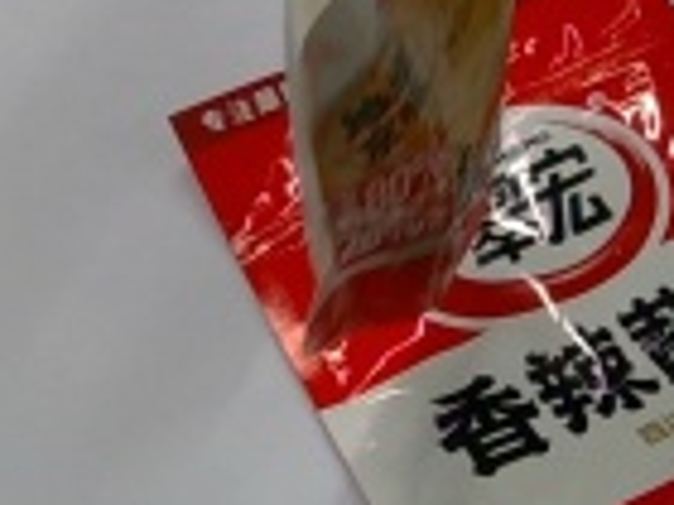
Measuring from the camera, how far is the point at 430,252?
0.654 feet

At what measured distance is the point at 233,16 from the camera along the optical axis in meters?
0.358

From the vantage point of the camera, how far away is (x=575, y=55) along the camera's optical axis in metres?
0.327

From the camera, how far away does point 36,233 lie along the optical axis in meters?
0.314

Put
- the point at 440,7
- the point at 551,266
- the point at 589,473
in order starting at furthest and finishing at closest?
the point at 551,266
the point at 589,473
the point at 440,7

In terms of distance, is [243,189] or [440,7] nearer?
[440,7]

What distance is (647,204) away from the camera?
1.004 feet

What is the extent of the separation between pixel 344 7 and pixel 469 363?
16.8 cm

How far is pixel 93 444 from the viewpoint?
0.279 meters

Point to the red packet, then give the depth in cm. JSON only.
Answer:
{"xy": [609, 435], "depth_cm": 26.6}

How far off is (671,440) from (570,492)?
0.091 ft

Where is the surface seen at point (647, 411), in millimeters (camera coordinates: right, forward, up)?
(73, 269, -37)

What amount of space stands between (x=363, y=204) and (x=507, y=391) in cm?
12.1

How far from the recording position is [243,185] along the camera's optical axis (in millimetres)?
311

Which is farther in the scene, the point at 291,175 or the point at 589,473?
the point at 291,175

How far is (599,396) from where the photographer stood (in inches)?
10.81

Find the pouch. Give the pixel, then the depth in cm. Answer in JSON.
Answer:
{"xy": [401, 31], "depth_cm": 14.2}

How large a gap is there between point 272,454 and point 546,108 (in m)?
0.132

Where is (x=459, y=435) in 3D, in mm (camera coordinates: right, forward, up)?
(29, 271, -44)
